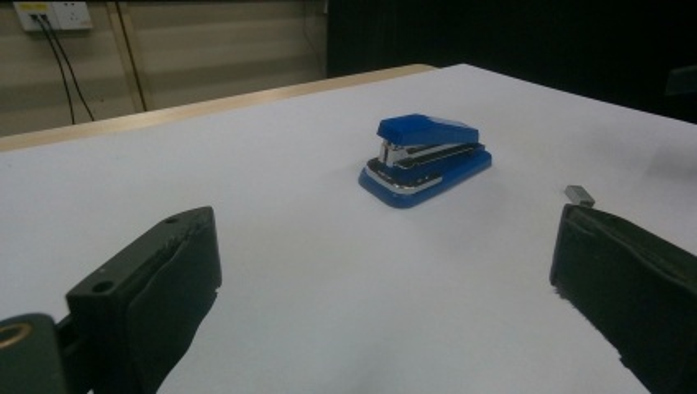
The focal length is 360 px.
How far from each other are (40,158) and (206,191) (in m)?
0.160

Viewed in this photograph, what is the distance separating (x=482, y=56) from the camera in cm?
105.0

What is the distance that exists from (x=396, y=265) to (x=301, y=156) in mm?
158

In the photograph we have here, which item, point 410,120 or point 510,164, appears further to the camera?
point 510,164

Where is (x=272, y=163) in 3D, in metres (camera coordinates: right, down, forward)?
(-0.070, -0.031, 0.327)

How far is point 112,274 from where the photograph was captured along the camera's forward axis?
5.8 cm

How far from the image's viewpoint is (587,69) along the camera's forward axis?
0.828 metres

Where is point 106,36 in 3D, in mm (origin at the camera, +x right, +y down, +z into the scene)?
(-821, -543, 1195)

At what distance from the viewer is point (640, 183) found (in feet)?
1.114

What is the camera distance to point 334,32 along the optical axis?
164.6cm

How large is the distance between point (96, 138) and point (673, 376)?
1.384ft

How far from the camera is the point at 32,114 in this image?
1120 millimetres

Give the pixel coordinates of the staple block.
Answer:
[579, 196]

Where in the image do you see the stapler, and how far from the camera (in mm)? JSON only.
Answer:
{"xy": [426, 158], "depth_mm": 298}

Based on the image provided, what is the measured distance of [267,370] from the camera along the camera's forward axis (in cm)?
16.6

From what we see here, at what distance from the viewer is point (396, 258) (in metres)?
0.234

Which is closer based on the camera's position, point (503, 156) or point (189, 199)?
point (189, 199)

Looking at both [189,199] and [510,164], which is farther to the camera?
[510,164]

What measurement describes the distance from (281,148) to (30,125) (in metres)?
1.241
